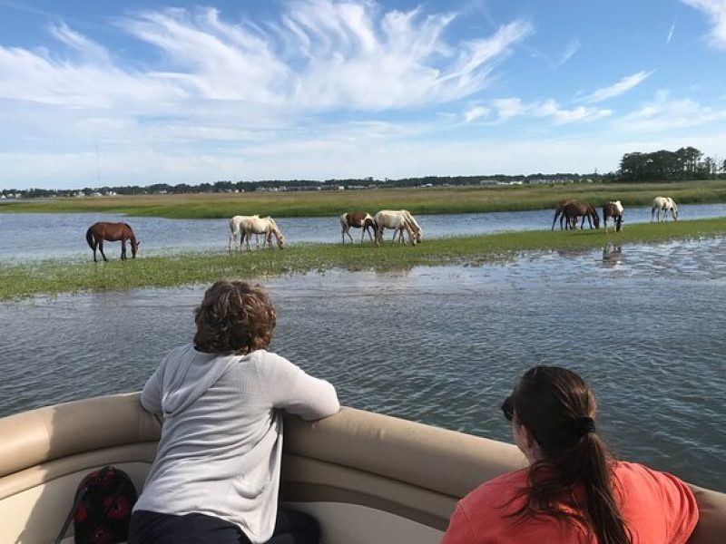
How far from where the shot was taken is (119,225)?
25688mm

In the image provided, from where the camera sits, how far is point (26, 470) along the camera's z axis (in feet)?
11.7

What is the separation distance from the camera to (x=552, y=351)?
9.16 meters

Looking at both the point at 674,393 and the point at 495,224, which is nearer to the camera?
the point at 674,393

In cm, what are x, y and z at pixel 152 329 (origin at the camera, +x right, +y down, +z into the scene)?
(-373, 102, 1170)

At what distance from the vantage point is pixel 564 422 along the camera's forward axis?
6.66 ft

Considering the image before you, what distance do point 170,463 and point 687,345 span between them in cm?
826

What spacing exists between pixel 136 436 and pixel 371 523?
148 cm

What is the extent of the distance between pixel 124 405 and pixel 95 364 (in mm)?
6155

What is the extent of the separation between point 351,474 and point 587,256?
1890 centimetres

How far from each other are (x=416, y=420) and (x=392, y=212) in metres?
22.4

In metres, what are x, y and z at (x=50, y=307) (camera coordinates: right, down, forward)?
(-6.70, 0.77, 14.14)

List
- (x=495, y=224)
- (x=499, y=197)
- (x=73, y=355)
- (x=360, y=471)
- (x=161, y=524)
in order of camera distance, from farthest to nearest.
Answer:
1. (x=499, y=197)
2. (x=495, y=224)
3. (x=73, y=355)
4. (x=360, y=471)
5. (x=161, y=524)

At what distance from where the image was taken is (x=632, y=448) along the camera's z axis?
19.7ft

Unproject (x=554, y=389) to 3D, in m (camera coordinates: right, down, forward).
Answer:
(0.59, 0.37, 2.05)

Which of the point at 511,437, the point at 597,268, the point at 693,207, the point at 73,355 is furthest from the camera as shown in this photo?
the point at 693,207

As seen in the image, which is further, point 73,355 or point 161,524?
point 73,355

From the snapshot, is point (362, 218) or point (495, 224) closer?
point (362, 218)

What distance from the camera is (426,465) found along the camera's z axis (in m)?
3.17

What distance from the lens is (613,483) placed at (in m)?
2.05

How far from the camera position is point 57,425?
3656mm

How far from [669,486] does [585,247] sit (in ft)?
73.0

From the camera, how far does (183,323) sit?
39.7 feet
